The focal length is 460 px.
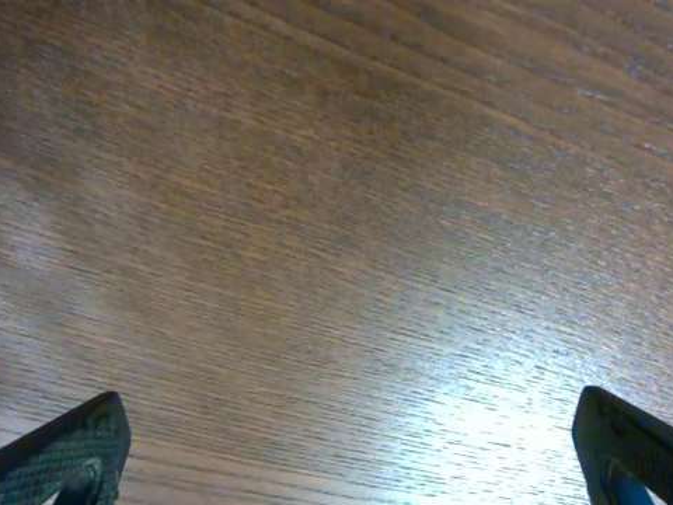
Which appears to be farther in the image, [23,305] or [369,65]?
[23,305]

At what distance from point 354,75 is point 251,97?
0.028 meters

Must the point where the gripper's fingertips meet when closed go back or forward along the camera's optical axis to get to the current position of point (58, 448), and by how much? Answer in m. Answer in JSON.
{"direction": "back", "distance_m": 0.020}

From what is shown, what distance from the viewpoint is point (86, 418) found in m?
0.083

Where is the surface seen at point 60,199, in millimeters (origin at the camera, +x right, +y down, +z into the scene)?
(-78, -15, 132)

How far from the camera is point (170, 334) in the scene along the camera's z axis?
147mm

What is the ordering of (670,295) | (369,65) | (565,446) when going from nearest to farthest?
(369,65) → (670,295) → (565,446)

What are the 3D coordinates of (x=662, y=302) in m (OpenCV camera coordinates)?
(0.106, 0.016, 0.142)

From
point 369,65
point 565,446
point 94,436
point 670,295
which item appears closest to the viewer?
point 94,436

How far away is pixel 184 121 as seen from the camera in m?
0.124

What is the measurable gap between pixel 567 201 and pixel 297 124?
8.1cm

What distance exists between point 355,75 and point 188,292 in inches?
3.18

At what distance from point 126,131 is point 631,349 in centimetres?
17.1

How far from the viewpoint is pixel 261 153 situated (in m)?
0.127

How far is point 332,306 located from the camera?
0.470 ft

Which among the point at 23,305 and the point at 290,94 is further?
the point at 23,305

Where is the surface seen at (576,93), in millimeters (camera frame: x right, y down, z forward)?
(66, -43, 121)

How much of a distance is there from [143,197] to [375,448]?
0.375 feet

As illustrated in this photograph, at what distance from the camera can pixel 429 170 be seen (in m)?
0.128

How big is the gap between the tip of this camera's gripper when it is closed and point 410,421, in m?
0.072

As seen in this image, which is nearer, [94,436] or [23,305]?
[94,436]

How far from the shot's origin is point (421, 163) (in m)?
0.128

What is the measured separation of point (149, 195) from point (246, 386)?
6.9cm

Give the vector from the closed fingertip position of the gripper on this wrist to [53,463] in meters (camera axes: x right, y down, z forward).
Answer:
(-0.048, 0.000, -0.021)

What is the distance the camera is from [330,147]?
12.7 centimetres

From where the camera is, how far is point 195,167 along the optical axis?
0.129 m

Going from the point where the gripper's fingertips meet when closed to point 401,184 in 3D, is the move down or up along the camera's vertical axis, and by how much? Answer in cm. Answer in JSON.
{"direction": "up", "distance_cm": 5.3}
